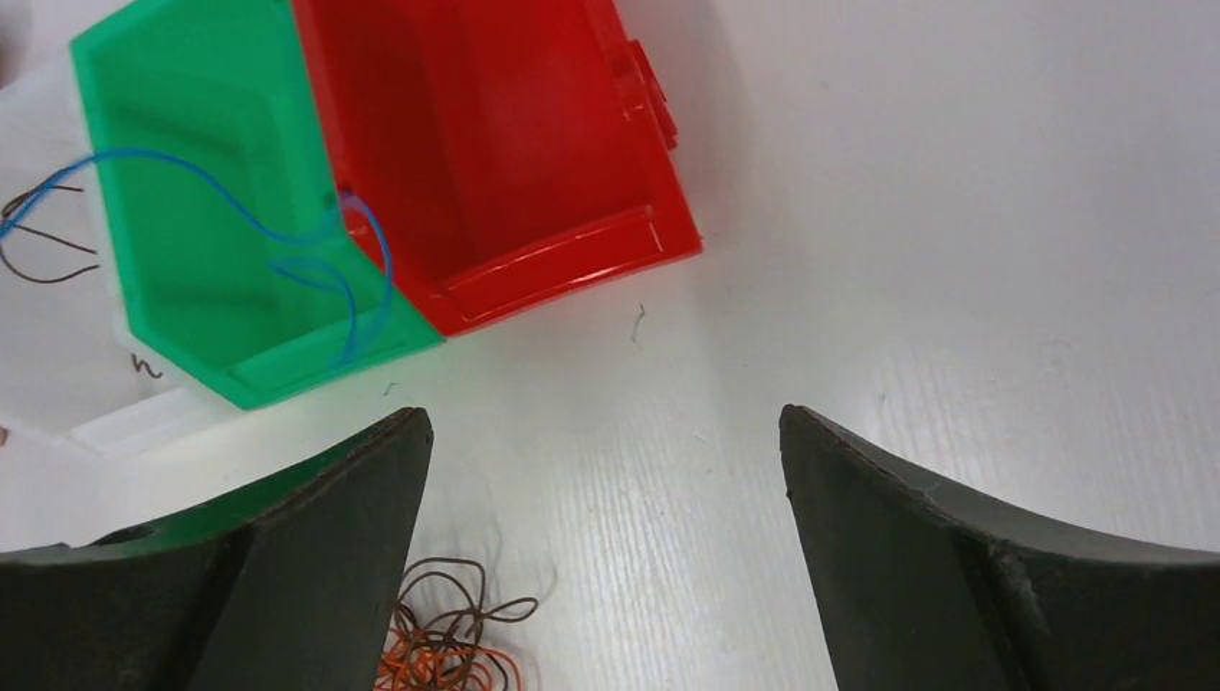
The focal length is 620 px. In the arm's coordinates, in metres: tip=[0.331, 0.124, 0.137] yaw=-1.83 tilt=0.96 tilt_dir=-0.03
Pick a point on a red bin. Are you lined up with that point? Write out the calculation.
Red bin: pixel (497, 123)
Going straight down, the gripper lands at: (697, 396)
Offset right in the picture ≈ -0.095 m
Offset up in the picture ≈ 0.131 m
Picture right, in the arm's axes = (cos(yaw), sin(yaw)) = (cos(-1.83), sin(-1.83)) = (-0.256, -0.967)
Picture up, in the arm's axes = (-sin(yaw), cos(yaw)) = (0.967, -0.256)
Move = offset right * picture right + offset up * picture up = -0.095 * (-0.256, -0.967) + 0.131 * (0.967, -0.256) = (0.151, 0.058) m
Target = tip + move = (0.331, 0.124) + (0.151, 0.058) = (0.482, 0.182) m
Length of the move = sqrt(0.151^2 + 0.058^2) = 0.162 m
Lined up (within 0.02 m)? 0.162 >= 0.02, so no
